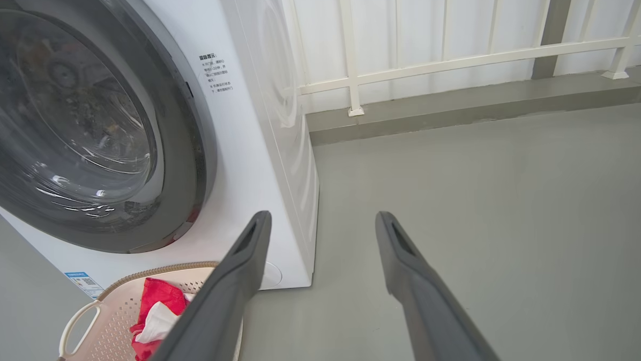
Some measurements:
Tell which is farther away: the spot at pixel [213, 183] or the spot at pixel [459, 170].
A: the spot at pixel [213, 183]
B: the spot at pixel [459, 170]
B
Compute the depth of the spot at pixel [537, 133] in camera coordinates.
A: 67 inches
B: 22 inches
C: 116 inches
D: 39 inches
D
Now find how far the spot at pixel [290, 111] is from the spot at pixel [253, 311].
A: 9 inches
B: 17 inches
B
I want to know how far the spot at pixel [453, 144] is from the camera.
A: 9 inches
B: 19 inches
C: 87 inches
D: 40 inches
D
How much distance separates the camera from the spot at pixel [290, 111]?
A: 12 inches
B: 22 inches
B
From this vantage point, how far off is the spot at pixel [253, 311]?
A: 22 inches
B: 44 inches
A
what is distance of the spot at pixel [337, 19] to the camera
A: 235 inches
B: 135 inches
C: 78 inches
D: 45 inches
D
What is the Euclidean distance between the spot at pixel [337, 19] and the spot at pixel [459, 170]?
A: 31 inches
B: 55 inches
A
